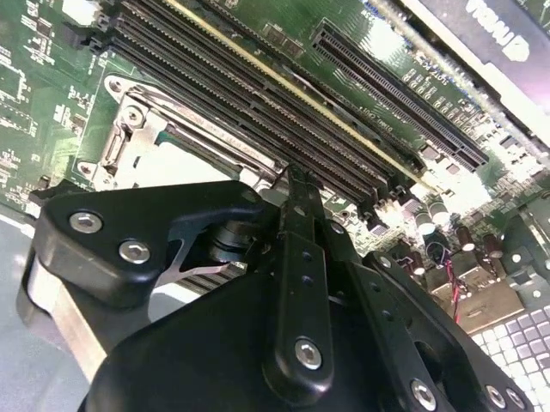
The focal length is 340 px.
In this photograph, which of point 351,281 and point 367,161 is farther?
point 367,161

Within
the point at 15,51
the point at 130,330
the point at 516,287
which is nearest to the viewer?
the point at 130,330

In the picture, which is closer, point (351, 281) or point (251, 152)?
point (351, 281)

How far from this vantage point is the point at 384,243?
192mm

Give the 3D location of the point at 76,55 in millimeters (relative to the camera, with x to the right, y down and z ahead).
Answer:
(-83, -63, 141)

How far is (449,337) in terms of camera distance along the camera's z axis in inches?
3.59

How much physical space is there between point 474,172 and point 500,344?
85 millimetres

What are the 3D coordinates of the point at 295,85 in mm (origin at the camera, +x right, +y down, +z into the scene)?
(9, -48, 139)

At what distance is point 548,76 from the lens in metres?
0.06

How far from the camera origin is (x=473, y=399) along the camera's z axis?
0.247ft

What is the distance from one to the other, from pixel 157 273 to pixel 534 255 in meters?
0.18

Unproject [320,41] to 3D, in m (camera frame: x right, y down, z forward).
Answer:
(0.017, -0.058, 0.120)

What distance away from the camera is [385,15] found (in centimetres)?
6.0

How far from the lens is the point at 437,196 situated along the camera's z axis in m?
0.17

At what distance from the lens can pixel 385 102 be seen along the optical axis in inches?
5.15

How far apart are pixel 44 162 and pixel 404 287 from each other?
18.6cm

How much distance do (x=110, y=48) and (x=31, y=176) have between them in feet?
0.33

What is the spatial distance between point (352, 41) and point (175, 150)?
0.09 meters

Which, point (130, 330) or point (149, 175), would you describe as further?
point (149, 175)

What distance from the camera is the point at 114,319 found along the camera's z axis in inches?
2.62

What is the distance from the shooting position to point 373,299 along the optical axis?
0.08 meters

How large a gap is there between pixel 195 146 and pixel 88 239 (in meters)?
0.10

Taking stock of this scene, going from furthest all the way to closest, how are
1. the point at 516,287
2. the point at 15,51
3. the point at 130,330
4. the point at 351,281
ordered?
1. the point at 516,287
2. the point at 15,51
3. the point at 351,281
4. the point at 130,330
